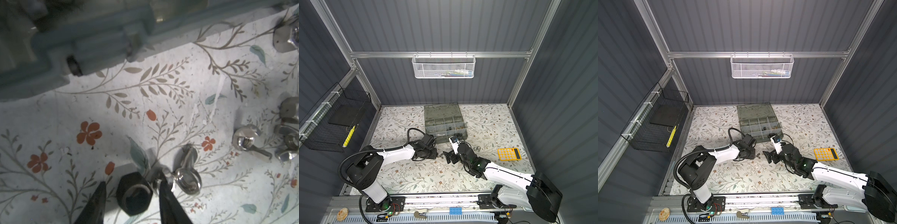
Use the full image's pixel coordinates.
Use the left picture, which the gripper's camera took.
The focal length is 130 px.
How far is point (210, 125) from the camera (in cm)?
11.8
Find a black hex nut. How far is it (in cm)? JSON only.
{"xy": [134, 194], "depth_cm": 9.2}
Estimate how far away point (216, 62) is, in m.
0.113
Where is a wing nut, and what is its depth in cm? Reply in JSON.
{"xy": [187, 179], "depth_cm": 10.3}
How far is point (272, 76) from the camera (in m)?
0.133
